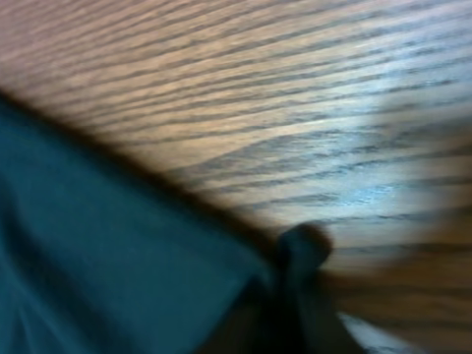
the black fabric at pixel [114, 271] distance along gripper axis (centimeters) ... 3.6
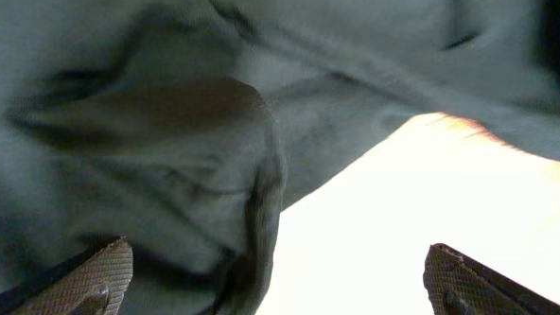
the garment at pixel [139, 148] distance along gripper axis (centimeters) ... 7.7
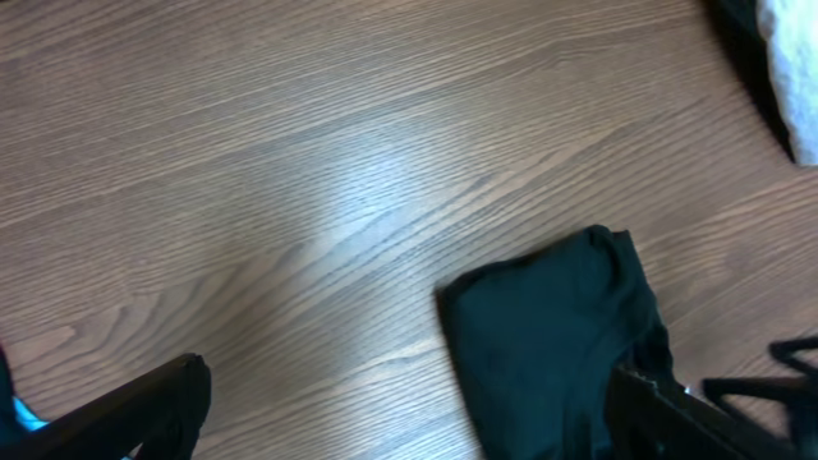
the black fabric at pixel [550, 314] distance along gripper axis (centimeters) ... 23.2
